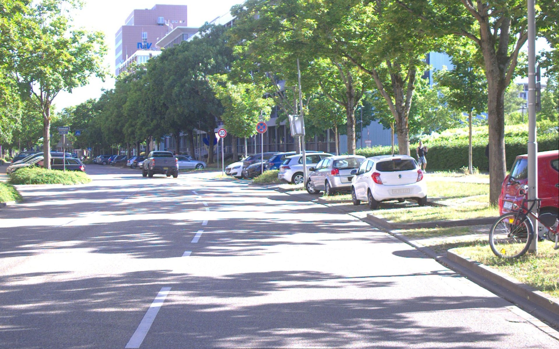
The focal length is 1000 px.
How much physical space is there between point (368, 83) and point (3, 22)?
1412 cm

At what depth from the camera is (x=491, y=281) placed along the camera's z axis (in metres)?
12.3

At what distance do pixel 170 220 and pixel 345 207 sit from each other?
746 cm

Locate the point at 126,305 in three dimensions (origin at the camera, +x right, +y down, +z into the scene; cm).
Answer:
(-154, 136, 1017)

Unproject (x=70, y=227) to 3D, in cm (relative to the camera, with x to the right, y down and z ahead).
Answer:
(-471, 127, 2266)

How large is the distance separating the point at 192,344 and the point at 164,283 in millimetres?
3770

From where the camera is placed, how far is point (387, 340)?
334 inches

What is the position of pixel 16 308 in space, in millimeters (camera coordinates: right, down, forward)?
(-2662, 1394, 10158)

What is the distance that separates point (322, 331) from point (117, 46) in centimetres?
4786

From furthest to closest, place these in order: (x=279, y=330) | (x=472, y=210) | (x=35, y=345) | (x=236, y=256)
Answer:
1. (x=472, y=210)
2. (x=236, y=256)
3. (x=279, y=330)
4. (x=35, y=345)

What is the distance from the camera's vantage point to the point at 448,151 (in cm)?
5431

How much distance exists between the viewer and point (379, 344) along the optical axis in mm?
8201

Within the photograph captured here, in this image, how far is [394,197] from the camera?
90.5 feet

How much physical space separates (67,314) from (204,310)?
134 cm

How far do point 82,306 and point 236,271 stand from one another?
3.29 metres

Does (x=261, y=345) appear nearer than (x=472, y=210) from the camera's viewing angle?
Yes

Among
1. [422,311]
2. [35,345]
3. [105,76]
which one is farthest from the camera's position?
[105,76]

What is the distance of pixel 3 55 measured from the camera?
35.8 meters

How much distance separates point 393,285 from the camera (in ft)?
39.6

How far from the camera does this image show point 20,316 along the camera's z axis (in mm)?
9702

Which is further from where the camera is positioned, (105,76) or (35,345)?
(105,76)

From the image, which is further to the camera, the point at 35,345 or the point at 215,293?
the point at 215,293

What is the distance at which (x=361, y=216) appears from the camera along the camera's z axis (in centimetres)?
2567
